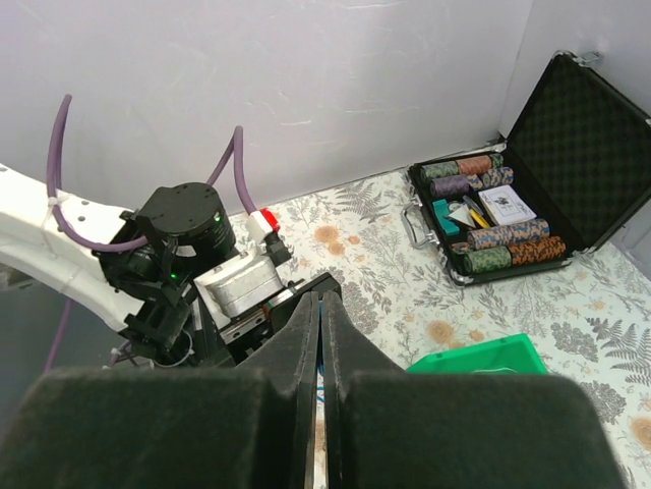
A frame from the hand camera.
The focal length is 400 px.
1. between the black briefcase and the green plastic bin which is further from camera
the black briefcase
